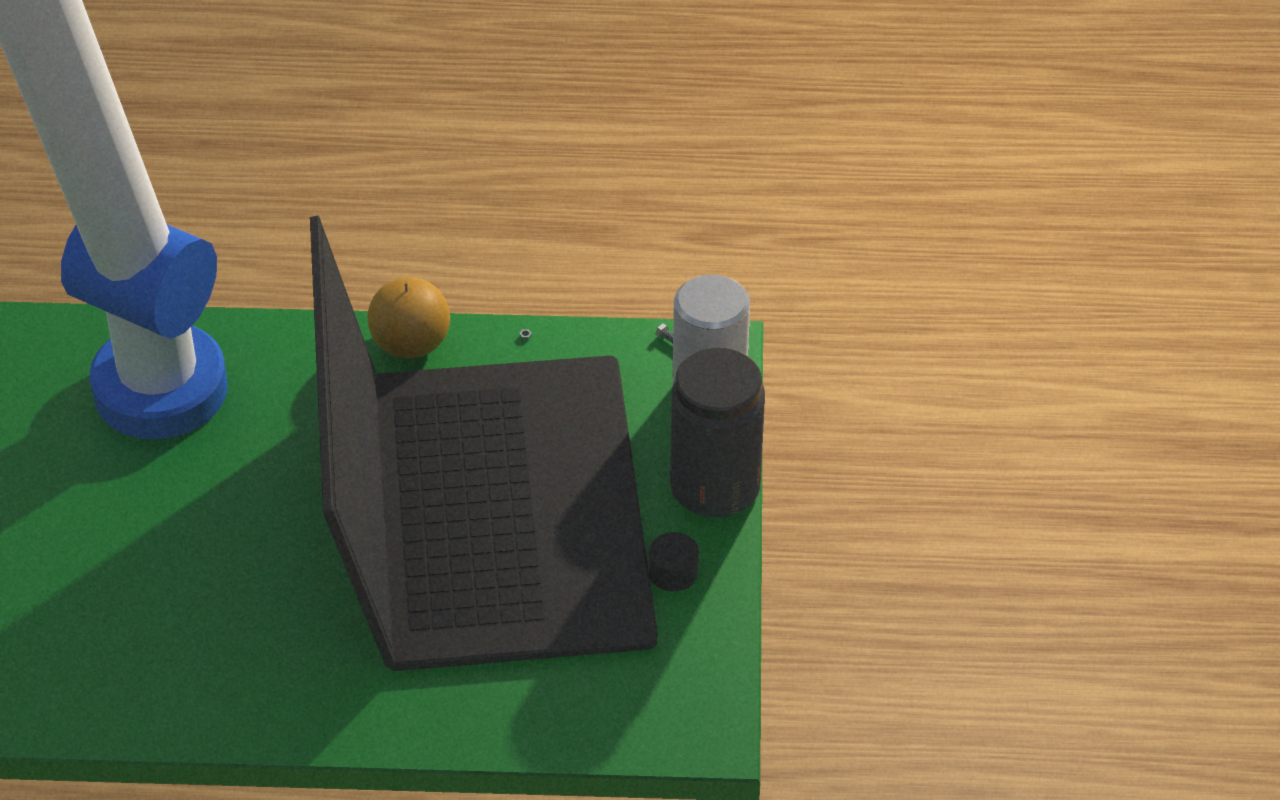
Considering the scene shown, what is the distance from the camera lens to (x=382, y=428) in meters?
2.52

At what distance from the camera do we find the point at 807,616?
3.36 m

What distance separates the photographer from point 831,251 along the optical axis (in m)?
3.78

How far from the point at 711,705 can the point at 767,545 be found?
1111mm

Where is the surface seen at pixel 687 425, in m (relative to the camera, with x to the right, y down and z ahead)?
(0.040, 0.021, 2.387)

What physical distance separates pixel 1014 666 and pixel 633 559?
101.1 cm

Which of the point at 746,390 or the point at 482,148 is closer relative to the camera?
the point at 746,390

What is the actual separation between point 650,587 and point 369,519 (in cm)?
24.2

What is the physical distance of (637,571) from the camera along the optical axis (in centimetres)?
241.0

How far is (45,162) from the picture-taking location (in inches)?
153.10

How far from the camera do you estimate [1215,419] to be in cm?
357.5

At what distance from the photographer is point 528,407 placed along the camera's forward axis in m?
2.54

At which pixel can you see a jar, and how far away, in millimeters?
(717, 432), 2379 millimeters

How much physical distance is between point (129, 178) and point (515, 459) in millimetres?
422

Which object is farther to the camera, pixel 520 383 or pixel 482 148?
pixel 482 148

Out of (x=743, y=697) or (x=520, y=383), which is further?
(x=520, y=383)

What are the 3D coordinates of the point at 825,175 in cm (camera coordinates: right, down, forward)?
(25.1, -30.3, 387.6)

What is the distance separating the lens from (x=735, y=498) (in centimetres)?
244.6

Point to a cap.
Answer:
(673, 561)
